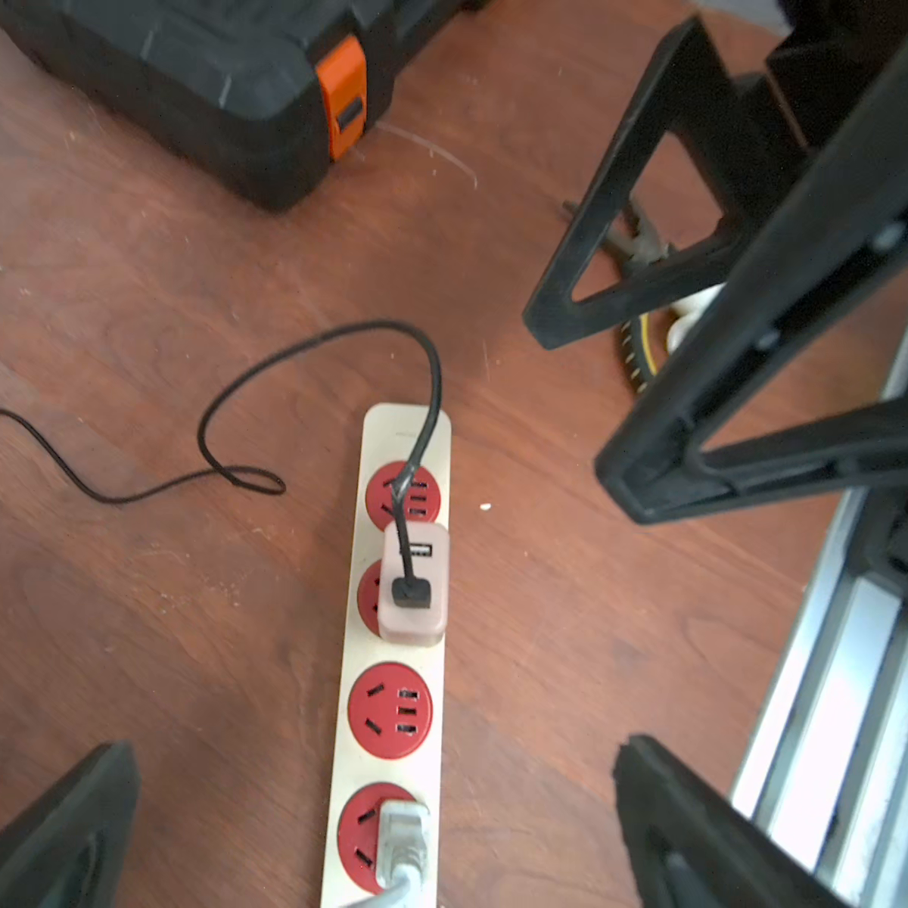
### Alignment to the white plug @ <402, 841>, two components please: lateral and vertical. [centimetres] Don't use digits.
right one centimetre; down twelve centimetres

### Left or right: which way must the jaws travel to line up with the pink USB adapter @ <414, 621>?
right

